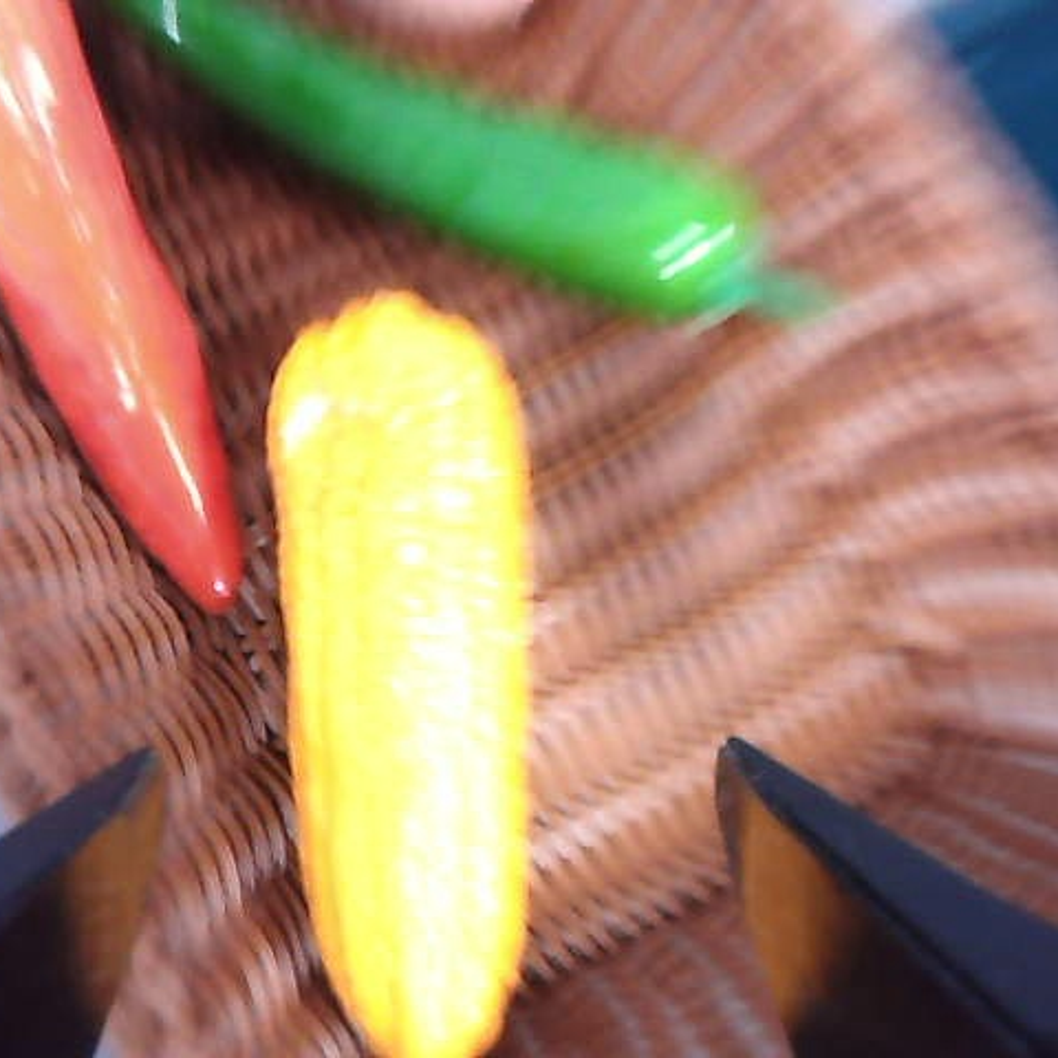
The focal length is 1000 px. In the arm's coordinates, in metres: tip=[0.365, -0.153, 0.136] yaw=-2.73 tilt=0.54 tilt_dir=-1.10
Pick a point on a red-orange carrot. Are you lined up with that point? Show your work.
Red-orange carrot: pixel (54, 267)
Going straight down, the gripper lands at: (461, 753)
Gap right in the image: about -0.077 m
Gap up in the image: about 0.091 m
Image right, in the arm's axes = (cos(yaw), sin(yaw)) = (cos(-2.73), sin(-2.73)) = (-0.916, -0.400)
Image up, in the arm's axes = (-sin(yaw), cos(yaw)) = (0.400, -0.916)
Move = gap right * image right + gap up * image up = -0.077 * (-0.916, -0.400) + 0.091 * (0.400, -0.916) = (0.107, -0.053) m
Goal = tip + move = (0.365, -0.153) + (0.107, -0.053) = (0.472, -0.206) m
Length of the move = sqrt(0.107^2 + (-0.053)^2) = 0.119 m
Lined up (within 0.02 m)? 0.119 >= 0.02, so no
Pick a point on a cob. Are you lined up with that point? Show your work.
Cob: pixel (428, 882)
Going straight down, the gripper lands at: (461, 753)
Gap right in the image: about -0.006 m
Gap up in the image: about -0.021 m
Image right, in the arm's axes = (cos(yaw), sin(yaw)) = (cos(-2.73), sin(-2.73)) = (-0.916, -0.400)
Image up, in the arm's axes = (-sin(yaw), cos(yaw)) = (0.400, -0.916)
Move = gap right * image right + gap up * image up = -0.006 * (-0.916, -0.400) + (-0.021) * (0.400, -0.916) = (-0.003, 0.022) m
Goal = tip + move = (0.365, -0.153) + (-0.003, 0.022) = (0.362, -0.131) m
Length of the move = sqrt((-0.003)^2 + 0.022^2) = 0.022 m
Lined up (within 0.02 m)? 0.022 >= 0.02, so no
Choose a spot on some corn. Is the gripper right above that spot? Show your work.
Corn: pixel (400, 664)
Going straight down, the gripper lands at: (461, 753)
Gap right in the image: about -0.011 m
Gap up in the image: about 0.015 m
Image right, in the arm's axes = (cos(yaw), sin(yaw)) = (cos(-2.73), sin(-2.73)) = (-0.916, -0.400)
Image up, in the arm's axes = (-sin(yaw), cos(yaw)) = (0.400, -0.916)
Move = gap right * image right + gap up * image up = -0.011 * (-0.916, -0.400) + 0.015 * (0.400, -0.916) = (0.016, -0.009) m
Goal = tip + move = (0.365, -0.153) + (0.016, -0.009) = (0.381, -0.162) m
Length of the move = sqrt(0.016^2 + (-0.009)^2) = 0.018 m
Lined up (within 0.02 m)? 0.018 < 0.02, so yes
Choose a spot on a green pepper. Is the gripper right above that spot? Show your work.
Green pepper: pixel (497, 175)
Going straight down, the gripper lands at: (461, 753)
Gap right in the image: about 0.008 m
Gap up in the image: about 0.116 m
Image right, in the arm's axes = (cos(yaw), sin(yaw)) = (cos(-2.73), sin(-2.73)) = (-0.916, -0.400)
Image up, in the arm's axes = (-sin(yaw), cos(yaw)) = (0.400, -0.916)
Move = gap right * image right + gap up * image up = 0.008 * (-0.916, -0.400) + 0.116 * (0.400, -0.916) = (0.039, -0.109) m
Goal = tip + move = (0.365, -0.153) + (0.039, -0.109) = (0.404, -0.262) m
Length of the move = sqrt(0.039^2 + (-0.109)^2) = 0.116 m
Lined up (within 0.02 m)? 0.116 >= 0.02, so no
